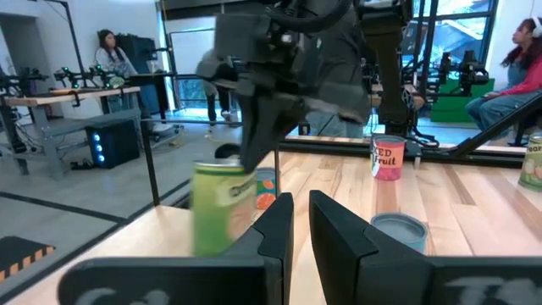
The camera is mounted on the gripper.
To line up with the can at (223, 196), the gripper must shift left.
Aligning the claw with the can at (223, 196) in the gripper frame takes 0.058 m left and 0.069 m down.
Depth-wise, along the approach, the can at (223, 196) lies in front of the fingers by 0.134 m.
